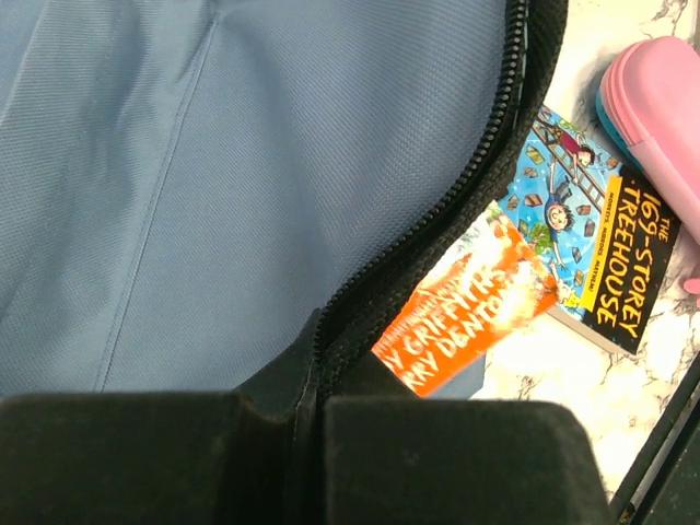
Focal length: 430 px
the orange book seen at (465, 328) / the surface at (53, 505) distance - 20.0 centimetres
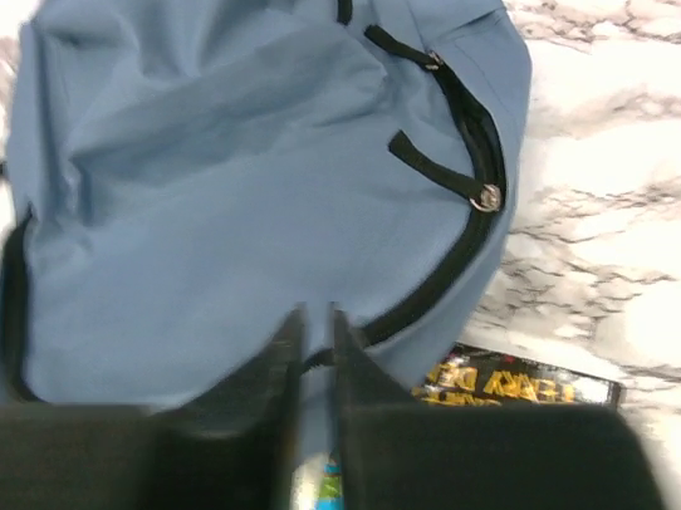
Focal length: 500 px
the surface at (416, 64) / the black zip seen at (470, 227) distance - 12.3 centimetres
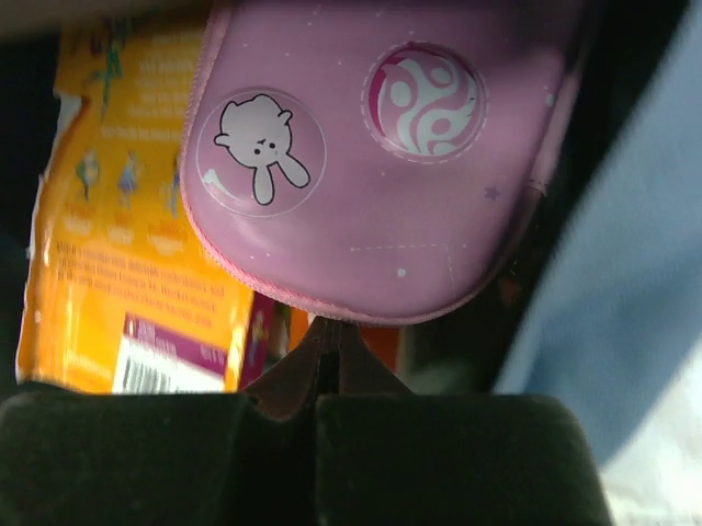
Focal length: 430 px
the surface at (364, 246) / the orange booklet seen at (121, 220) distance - 12.8 centimetres
